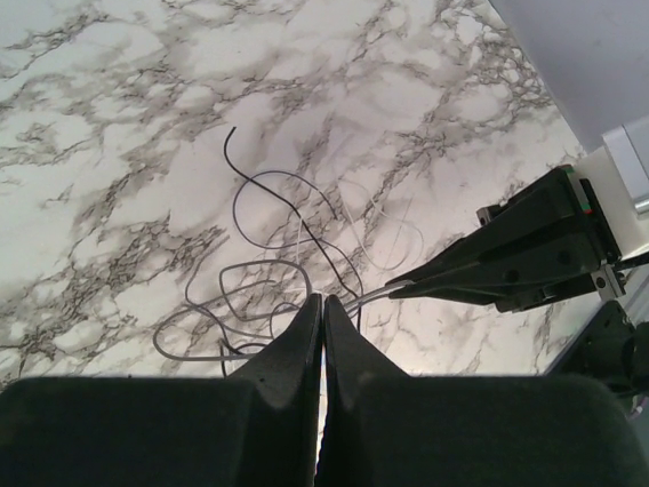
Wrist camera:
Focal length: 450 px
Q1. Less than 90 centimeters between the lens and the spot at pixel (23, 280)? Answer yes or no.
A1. yes

